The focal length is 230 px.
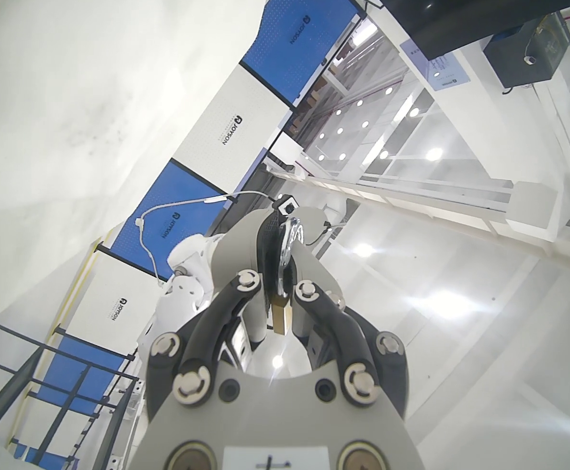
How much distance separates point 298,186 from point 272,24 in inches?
375.07

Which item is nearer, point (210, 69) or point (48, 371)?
point (210, 69)

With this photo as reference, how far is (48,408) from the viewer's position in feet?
12.008

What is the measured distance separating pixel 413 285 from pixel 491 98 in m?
5.113

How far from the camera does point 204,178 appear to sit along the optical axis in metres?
2.928

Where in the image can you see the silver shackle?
(290, 236)

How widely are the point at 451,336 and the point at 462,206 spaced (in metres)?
3.098

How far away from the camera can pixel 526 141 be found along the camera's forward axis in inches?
108.44

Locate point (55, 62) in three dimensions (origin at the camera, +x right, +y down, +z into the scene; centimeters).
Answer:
(-13.7, -10.3, 12.0)

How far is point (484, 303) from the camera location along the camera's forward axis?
507.4 cm

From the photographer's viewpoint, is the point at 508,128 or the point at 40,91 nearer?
the point at 40,91

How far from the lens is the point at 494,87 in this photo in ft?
8.235

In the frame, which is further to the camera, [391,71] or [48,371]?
[391,71]

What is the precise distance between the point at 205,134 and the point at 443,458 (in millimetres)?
7726

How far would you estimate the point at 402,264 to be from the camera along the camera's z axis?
6.958 metres

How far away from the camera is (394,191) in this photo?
24.288 ft

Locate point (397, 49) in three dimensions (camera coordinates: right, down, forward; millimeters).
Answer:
(1470, -2422, 2819)

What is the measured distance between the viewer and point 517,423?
3.807 metres
